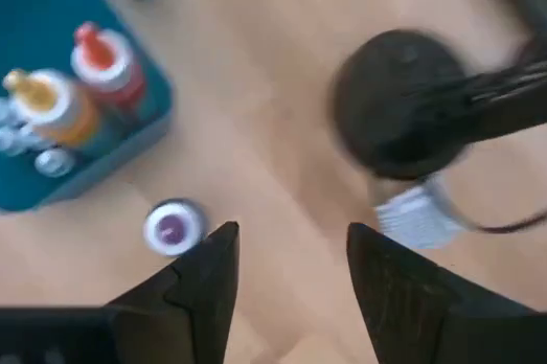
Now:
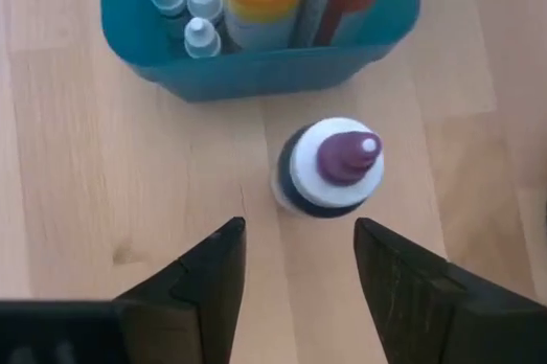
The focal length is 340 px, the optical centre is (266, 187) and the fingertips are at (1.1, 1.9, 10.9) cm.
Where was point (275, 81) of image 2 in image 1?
[121, 160]
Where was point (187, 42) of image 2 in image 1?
[44, 172]
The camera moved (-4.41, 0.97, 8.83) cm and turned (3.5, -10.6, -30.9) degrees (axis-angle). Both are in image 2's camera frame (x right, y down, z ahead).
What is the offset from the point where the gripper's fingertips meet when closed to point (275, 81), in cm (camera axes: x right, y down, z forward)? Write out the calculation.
Same point in image 1: (121, 160)
Lens distortion: small
Without the rotation = (121, 160) rotated by (-3.5, 10.6, 30.9) degrees = (215, 130)
Shift in x = 215 - 275 = -60 px
Pixels from centre = 215 - 266 = -51 px
Depth = (focal length * move right - pixels from centre * move ahead) / shift = (340 * (-4.41) - (-51) * 8.83) / (-60) = (-1499.4 - (-450.33)) / (-60) = -1049.07 / (-60) = 17.5 cm
Right of the camera = (x - centre x) * depth / focal length = (275 - 266) * 17.5 / 340 = 0.5 cm
Down from the camera = (y - centre y) * depth / focal length = (81 - 187) * 17.5 / 340 = -5.5 cm
Offset = (right, down, depth) - fingertips = (0.5, -5.5, 17.5) - (1.1, 1.9, 10.9) = (-0.6, -7.4, 6.6) cm
Is that point where the fingertips would close? no
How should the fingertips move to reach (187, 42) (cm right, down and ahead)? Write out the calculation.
Same point in image 1: (44, 172)
Lens distortion: small
Without the rotation = (44, 172) rotated by (-3.5, 10.6, 30.9) degrees = (153, 107)
Shift in y = 107 - 42 = 65 px
Pixels from centre = 107 - 187 = -80 px
Depth = (focal length * move down - pixels from centre * move ahead) / shift = (340 * 0.97 - (-80) * 8.83) / 65 = (329.8 - (-706.4)) / 65 = 1036.2 / 65 = 15.9 cm
Right of the camera = (x - centre x) * depth / focal length = (187 - 266) * 15.9 / 340 = -3.7 cm
Down from the camera = (y - centre y) * depth / focal length = (42 - 187) * 15.9 / 340 = -6.8 cm
Offset = (right, down, depth) - fingertips = (-3.7, -6.8, 15.9) - (1.1, 1.9, 10.9) = (-4.8, -8.7, 5.0) cm
Is that point where the fingertips would close? no
